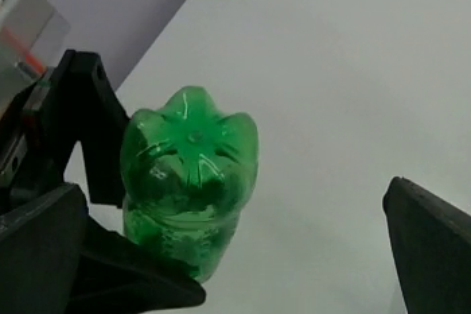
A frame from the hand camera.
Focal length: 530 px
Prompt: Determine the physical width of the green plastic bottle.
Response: 59 mm

